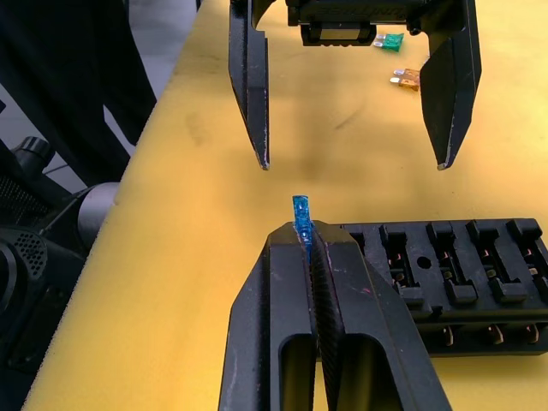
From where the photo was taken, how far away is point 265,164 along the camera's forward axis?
134mm

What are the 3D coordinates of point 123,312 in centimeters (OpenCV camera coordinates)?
(-6.2, 4.6, 13.9)

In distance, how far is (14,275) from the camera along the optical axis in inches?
9.34

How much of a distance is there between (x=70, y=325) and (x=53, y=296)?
0.490 feet

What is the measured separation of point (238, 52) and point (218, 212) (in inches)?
2.90

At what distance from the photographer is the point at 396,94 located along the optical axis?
211mm

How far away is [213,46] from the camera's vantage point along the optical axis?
25.2cm

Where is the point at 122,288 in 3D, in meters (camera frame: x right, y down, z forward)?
(-0.065, 0.038, 0.146)

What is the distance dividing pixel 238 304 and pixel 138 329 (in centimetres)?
8.8

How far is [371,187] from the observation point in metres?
0.170

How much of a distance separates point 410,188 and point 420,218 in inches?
0.70

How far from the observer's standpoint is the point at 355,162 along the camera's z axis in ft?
0.593

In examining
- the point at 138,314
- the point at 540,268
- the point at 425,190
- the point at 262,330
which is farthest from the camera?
the point at 425,190

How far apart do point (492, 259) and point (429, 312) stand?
0.113 feet

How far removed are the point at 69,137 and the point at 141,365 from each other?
3.036 ft

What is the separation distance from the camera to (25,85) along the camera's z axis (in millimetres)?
744

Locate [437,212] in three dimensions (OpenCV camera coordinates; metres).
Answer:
(0.081, 0.005, 0.160)

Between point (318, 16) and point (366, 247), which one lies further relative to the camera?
point (318, 16)

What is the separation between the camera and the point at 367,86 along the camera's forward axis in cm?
21.7

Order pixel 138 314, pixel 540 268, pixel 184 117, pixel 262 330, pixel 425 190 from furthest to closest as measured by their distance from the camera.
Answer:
1. pixel 184 117
2. pixel 425 190
3. pixel 138 314
4. pixel 540 268
5. pixel 262 330

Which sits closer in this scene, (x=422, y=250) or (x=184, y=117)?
(x=422, y=250)

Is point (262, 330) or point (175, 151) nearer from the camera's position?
point (262, 330)

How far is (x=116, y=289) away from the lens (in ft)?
0.478
